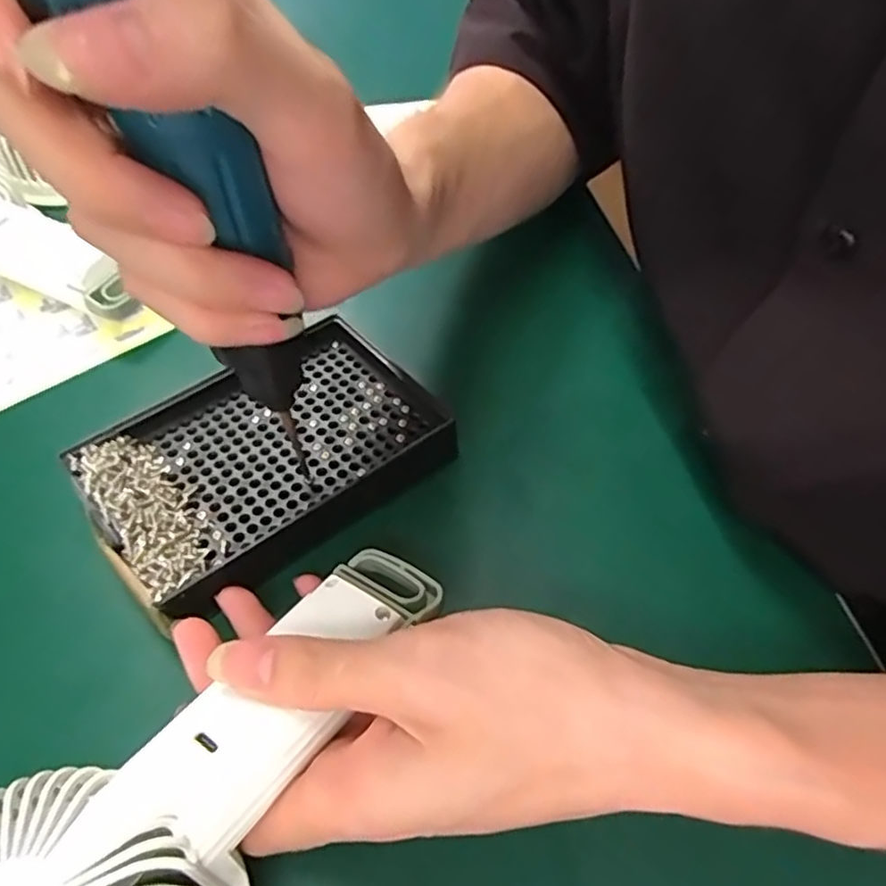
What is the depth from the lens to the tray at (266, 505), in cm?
29.0
